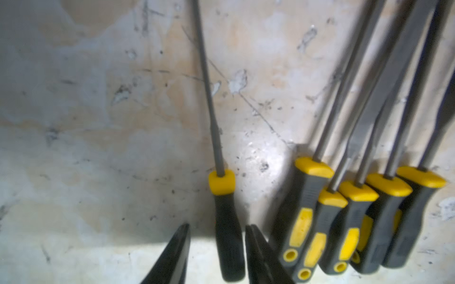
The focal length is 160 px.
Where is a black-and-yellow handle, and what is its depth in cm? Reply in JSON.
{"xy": [345, 231], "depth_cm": 8.7}
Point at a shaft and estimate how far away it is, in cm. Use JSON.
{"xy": [214, 125], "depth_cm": 7.5}
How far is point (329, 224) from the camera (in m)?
0.085
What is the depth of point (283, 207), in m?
0.087
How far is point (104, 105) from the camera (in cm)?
6.9
